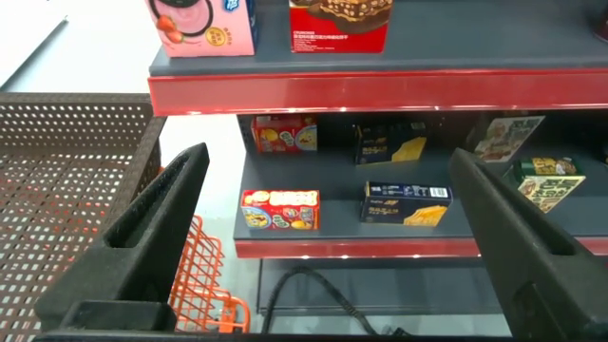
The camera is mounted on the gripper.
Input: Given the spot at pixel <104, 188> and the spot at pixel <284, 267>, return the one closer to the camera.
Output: The spot at pixel <104, 188>.
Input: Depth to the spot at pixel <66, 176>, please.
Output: 0.419 metres.
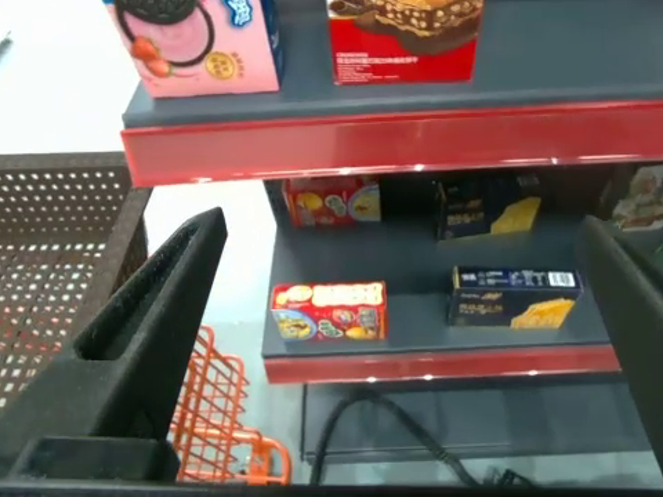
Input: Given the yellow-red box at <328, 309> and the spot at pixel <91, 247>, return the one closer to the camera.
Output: The spot at pixel <91, 247>.
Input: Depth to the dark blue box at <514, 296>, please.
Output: 0.615 metres.
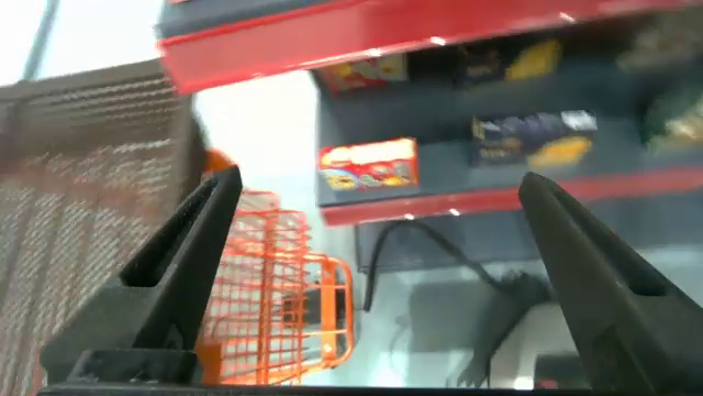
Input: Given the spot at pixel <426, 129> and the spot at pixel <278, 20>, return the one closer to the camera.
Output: The spot at pixel <278, 20>.
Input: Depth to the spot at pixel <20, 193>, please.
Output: 0.421 metres.
